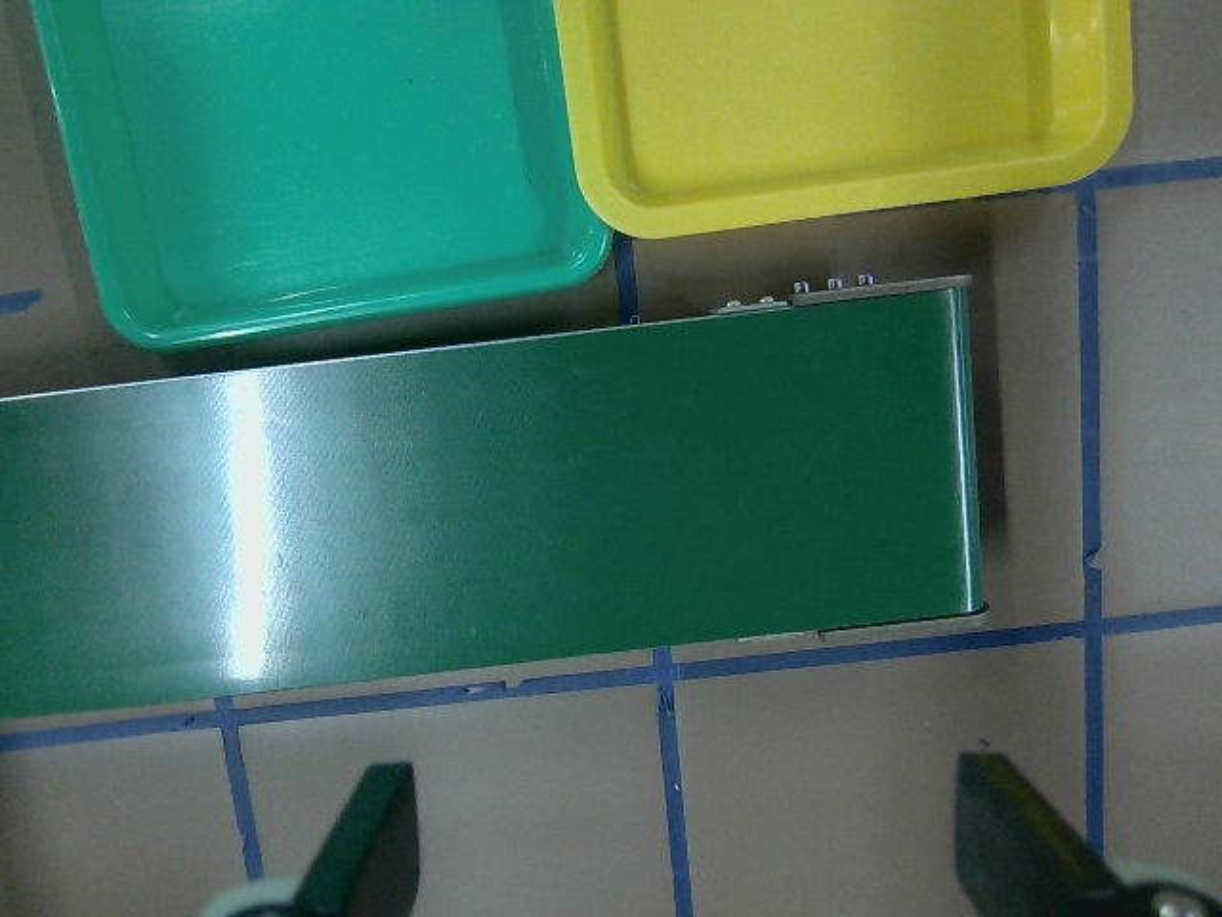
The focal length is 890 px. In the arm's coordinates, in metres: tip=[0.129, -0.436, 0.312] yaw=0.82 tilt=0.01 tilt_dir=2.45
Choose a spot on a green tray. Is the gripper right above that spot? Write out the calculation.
Green tray: pixel (291, 163)
Where the gripper would land: (643, 532)
Error right in the image ~ -0.169 m
Error up in the image ~ 0.181 m
Image right, in the arm's axes = (cos(yaw), sin(yaw)) = (cos(0.82), sin(0.82)) = (0.682, 0.731)
Image up, in the arm's axes = (-sin(yaw), cos(yaw)) = (-0.731, 0.682)
Move = error right * image right + error up * image up = -0.169 * (0.682, 0.731) + 0.181 * (-0.731, 0.682) = (-0.248, 0.000) m
New position = tip + move = (0.129, -0.436) + (-0.248, 0.000) = (-0.119, -0.436) m
Distance to move = sqrt((-0.248)**2 + 0.000**2) = 0.248 m
Lined up (within 0.02 m)? 0.248 >= 0.02, so no
